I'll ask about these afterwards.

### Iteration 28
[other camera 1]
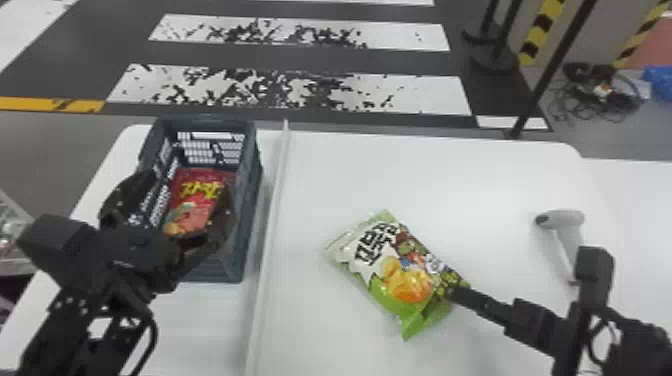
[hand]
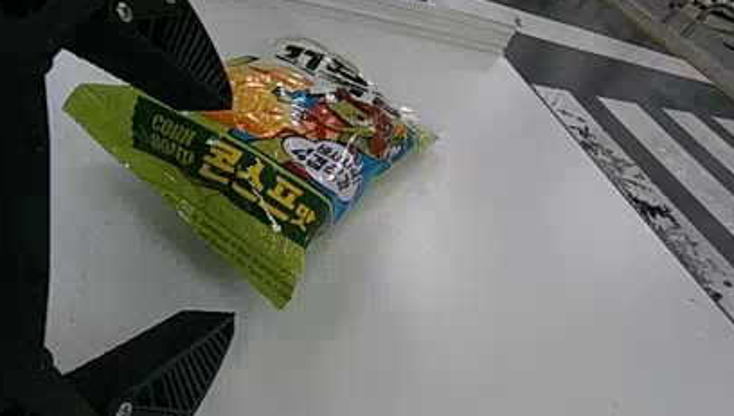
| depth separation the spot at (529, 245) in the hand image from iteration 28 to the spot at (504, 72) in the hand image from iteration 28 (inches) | 9.4 |

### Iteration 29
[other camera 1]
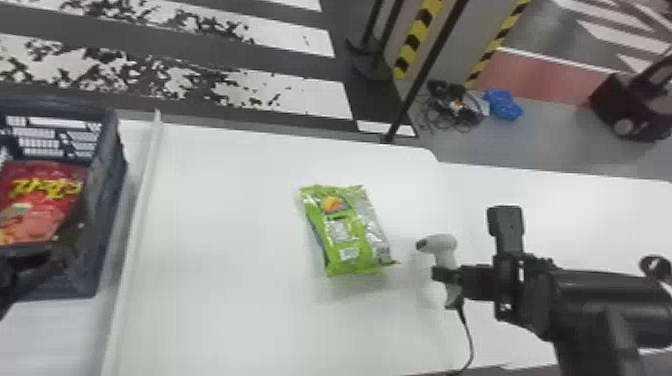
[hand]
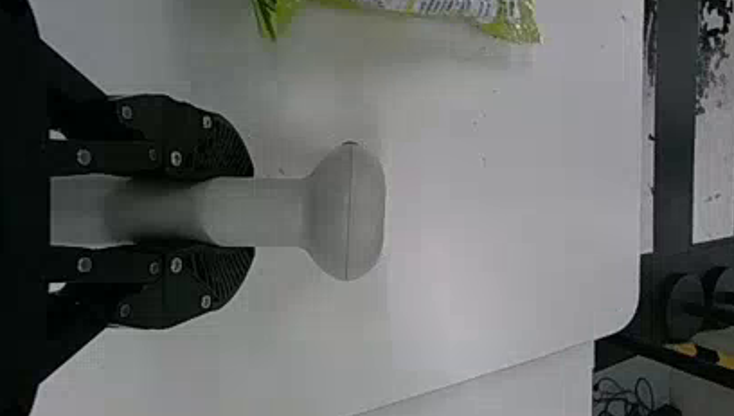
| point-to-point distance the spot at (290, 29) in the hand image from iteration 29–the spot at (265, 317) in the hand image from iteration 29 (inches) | 7.2 |
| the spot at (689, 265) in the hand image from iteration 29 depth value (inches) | 71.5 |
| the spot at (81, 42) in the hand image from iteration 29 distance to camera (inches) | 8.0 |
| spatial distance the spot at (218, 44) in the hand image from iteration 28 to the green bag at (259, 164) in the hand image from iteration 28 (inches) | 9.2 |
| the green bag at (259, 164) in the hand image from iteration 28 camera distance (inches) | 8.2 |
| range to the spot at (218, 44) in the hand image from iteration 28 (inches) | 14.9 |
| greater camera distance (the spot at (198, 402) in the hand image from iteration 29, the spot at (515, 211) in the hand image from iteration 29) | spot at (515, 211) in the hand image from iteration 29 |
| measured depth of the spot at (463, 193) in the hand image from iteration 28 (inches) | 14.0 |
